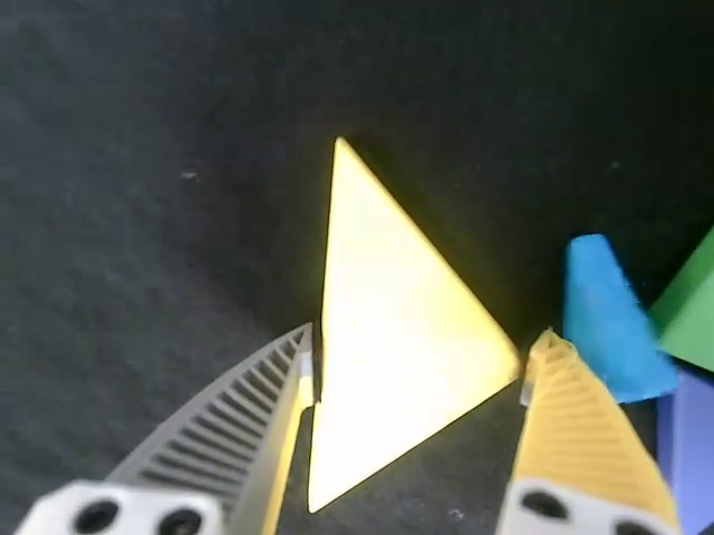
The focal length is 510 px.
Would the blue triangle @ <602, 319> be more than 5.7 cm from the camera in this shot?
yes
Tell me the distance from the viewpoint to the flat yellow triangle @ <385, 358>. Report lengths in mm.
It's roughly 113 mm from the lens.
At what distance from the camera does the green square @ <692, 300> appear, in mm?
About 105 mm.
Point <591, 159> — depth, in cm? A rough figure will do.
Roughly 10 cm.
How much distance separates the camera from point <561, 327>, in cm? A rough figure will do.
The depth is 12 cm.
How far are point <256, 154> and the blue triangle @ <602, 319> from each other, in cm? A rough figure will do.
The distance is about 8 cm.
